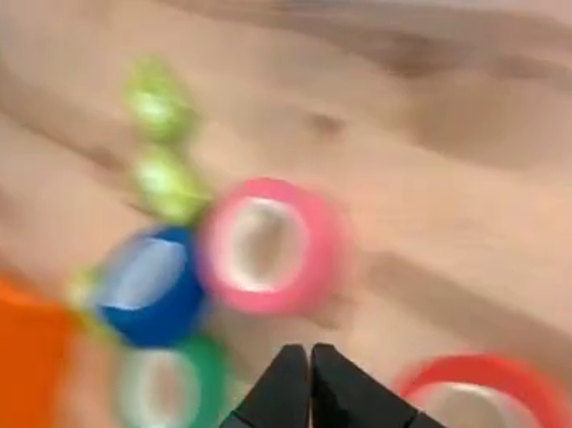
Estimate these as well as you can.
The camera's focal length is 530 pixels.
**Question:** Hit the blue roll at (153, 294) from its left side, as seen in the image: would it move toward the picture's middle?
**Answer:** yes

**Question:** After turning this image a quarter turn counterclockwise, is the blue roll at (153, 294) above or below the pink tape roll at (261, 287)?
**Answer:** below

